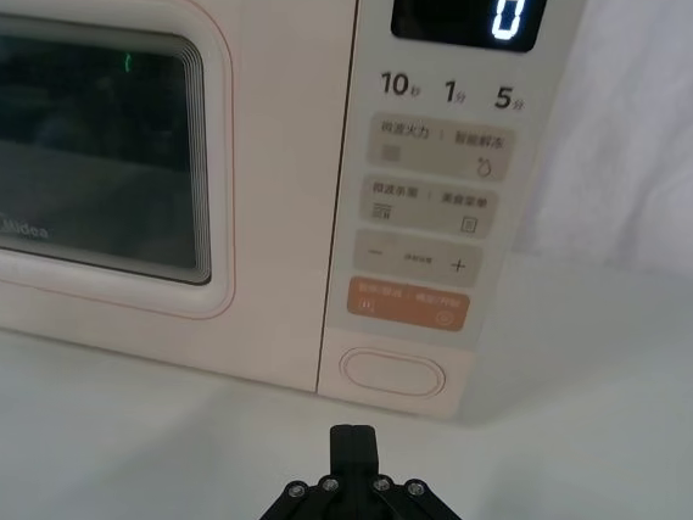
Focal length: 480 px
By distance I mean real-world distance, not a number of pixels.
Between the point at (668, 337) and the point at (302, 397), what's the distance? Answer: The actual distance between the point at (668, 337) and the point at (302, 397) is close to 30.4cm.
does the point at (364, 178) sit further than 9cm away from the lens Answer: Yes
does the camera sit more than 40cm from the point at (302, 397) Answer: No
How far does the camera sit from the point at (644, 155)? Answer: The depth of the point at (644, 155) is 50.9cm.
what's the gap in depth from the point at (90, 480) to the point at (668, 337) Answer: The camera's distance to the point at (668, 337) is greater than its distance to the point at (90, 480) by 16.5cm.
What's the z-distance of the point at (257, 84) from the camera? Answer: The camera is separated from the point at (257, 84) by 19.8cm.
